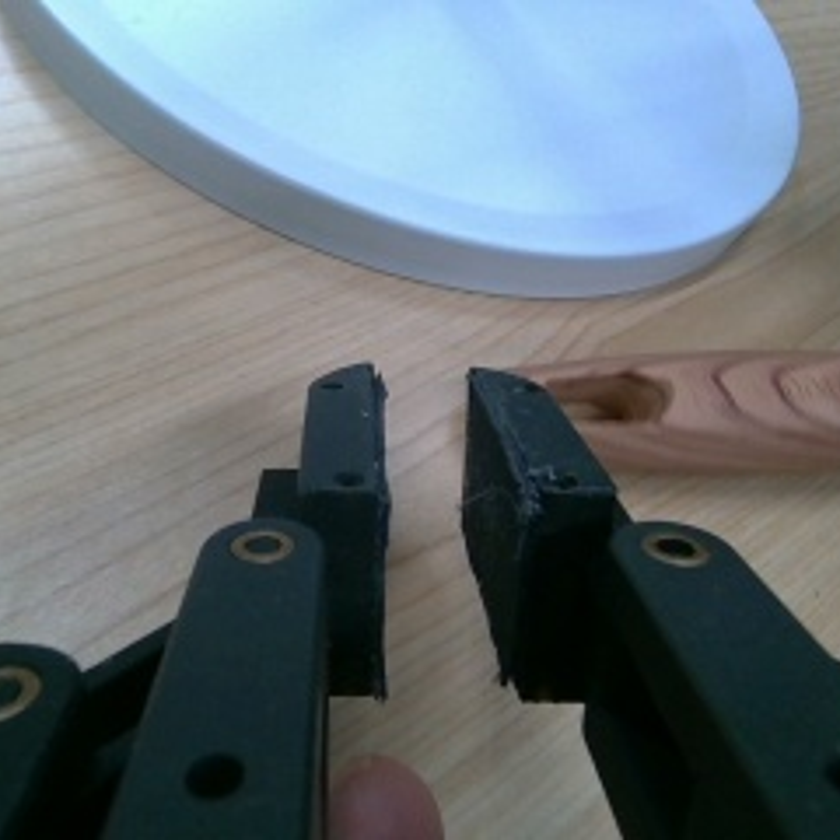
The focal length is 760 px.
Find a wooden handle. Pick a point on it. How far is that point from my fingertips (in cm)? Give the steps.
Where the fingertips would meet: at (414, 433), depth ~ 11.2 cm
Wooden handle: at (698, 411), depth ~ 12.7 cm
Forward = object depth - fingertip depth = 12.7 - 11.2 = 1.5 cm
Right of the fingertips ~ 4.9 cm
Down from the fingertips ~ -0.3 cm
Straight-line distance = sqrt(forward**2 + right**2 + down**2) = sqrt(1.5**2 + 4.9**2 + (-0.3)**2) = 5.1 cm
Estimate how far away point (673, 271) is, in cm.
15.8
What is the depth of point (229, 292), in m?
0.128
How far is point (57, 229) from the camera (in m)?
0.125
